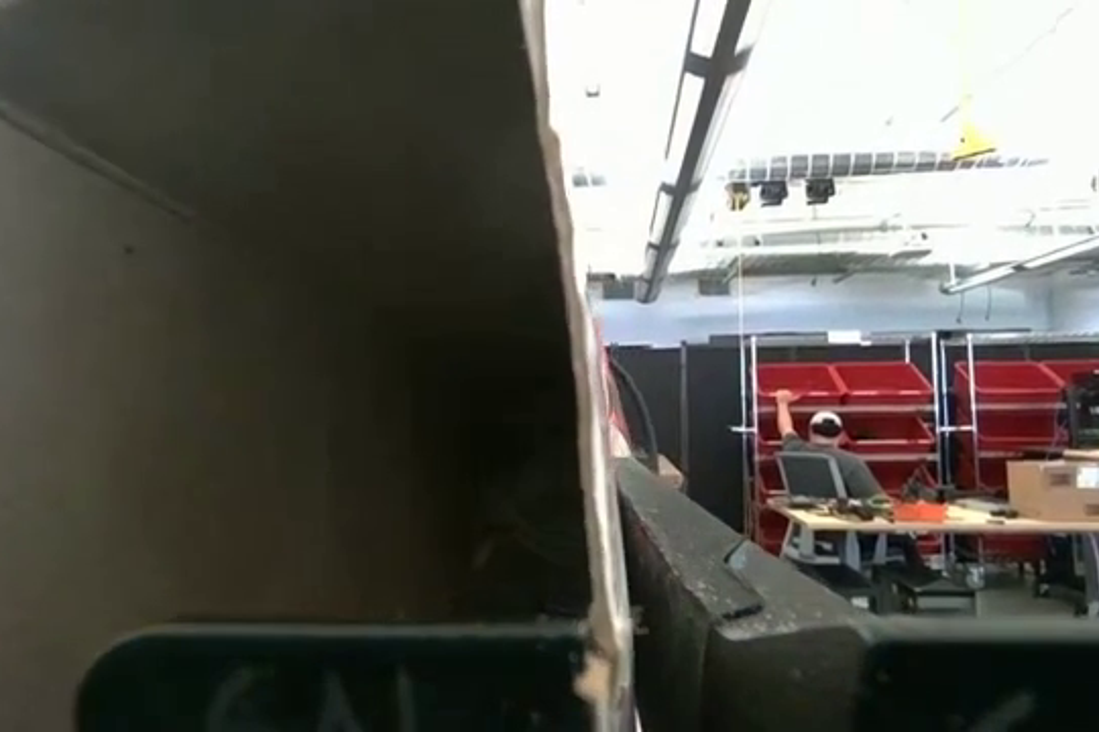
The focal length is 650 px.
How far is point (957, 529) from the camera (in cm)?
264.5
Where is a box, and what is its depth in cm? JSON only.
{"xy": [1061, 491], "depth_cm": 266.4}
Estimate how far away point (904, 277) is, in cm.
445.1
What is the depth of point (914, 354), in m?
4.115
